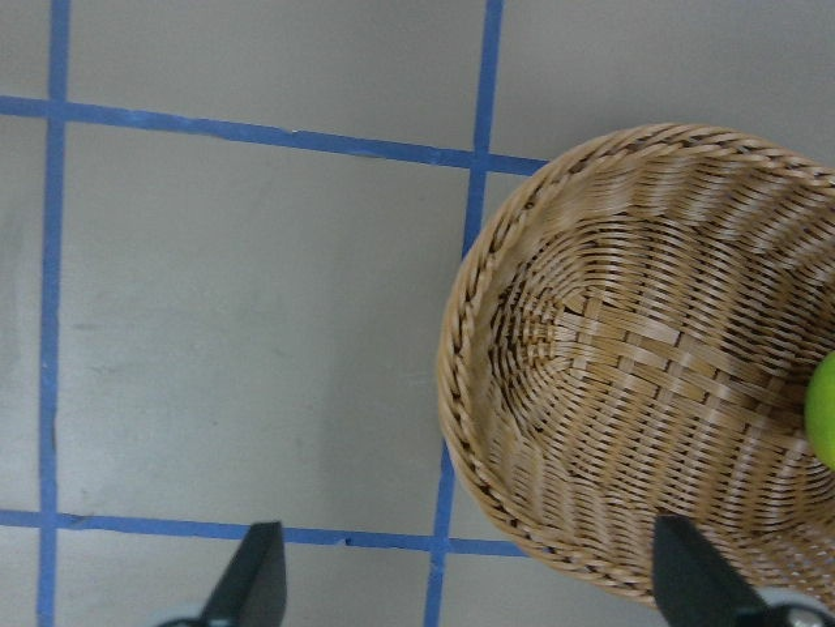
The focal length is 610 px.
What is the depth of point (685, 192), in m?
0.328
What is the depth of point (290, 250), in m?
0.349
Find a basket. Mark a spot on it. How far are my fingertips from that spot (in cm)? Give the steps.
Where the fingertips would meet: at (465, 534), depth ≈ 16.0 cm
Basket: at (639, 323), depth ≈ 35.7 cm
Forward = object depth − fingertip depth = 35.7 − 16.0 = 19.7 cm
Right of the fingertips ≈ 11.8 cm
Down from the fingertips ≈ -5.3 cm
Straight-line distance = √(forward² + right² + down²) = √(19.7² + 11.8² + (-5.3)²) = 23.6 cm
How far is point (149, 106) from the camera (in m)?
0.332
